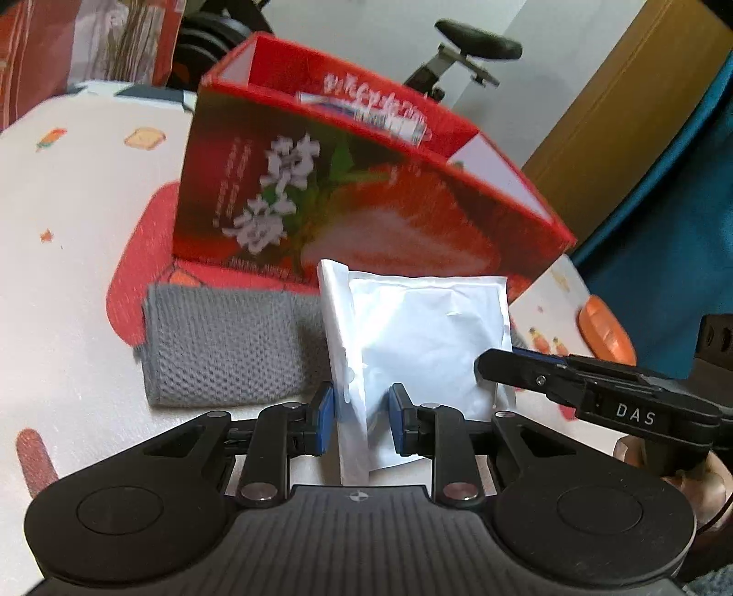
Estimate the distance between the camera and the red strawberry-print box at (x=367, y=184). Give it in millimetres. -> About 193 mm.
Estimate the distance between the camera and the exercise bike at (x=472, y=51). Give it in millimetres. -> About 669 mm.
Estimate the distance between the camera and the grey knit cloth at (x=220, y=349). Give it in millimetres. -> About 163 mm.
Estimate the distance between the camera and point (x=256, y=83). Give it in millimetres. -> About 303 mm.
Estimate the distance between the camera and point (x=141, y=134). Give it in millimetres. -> About 279 mm.
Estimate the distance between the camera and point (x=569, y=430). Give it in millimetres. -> About 299 mm.
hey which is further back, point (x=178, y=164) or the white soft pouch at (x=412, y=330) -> Point (x=178, y=164).
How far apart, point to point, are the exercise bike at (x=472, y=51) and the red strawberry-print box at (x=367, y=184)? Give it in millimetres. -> About 818 mm.
